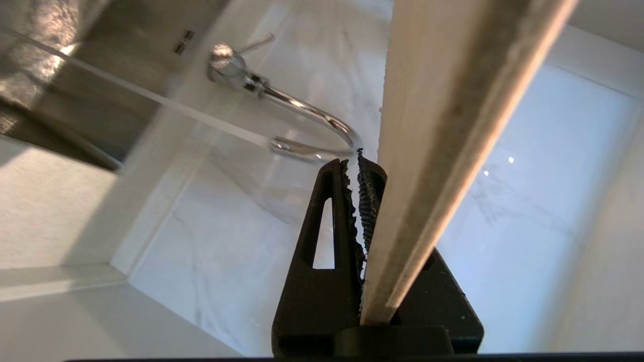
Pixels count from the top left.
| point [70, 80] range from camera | 21.7 inches |
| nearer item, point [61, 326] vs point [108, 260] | Point [61, 326] |
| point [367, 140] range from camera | 25.9 inches |
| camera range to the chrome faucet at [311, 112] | 23.4 inches |
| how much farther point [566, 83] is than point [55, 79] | 4.3 inches |
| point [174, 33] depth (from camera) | 22.8 inches |
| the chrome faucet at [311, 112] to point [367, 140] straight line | 5.2 inches |
